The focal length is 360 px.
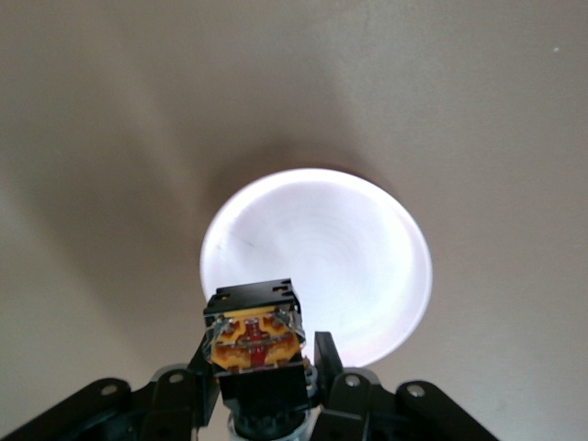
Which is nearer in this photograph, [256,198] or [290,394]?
[290,394]

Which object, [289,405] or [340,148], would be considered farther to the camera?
[340,148]

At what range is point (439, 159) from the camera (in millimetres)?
266

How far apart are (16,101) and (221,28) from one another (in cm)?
17.9

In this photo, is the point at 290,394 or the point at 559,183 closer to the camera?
the point at 290,394

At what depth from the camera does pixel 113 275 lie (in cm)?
32.8

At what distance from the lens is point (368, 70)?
0.820 feet

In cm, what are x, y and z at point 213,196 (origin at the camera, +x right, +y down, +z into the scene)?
(-6.8, -2.1, 29.3)

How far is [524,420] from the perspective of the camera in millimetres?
337

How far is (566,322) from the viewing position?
11.78 inches

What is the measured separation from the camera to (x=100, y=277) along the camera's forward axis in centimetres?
33.0

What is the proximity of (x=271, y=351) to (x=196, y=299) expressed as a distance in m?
0.22

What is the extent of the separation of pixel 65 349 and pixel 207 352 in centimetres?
32.6

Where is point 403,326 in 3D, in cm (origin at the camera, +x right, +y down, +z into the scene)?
(9.0, 8.8, 29.9)

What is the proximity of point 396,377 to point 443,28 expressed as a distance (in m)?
0.29

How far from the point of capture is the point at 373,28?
0.790 feet

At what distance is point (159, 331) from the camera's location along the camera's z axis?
1.128 ft
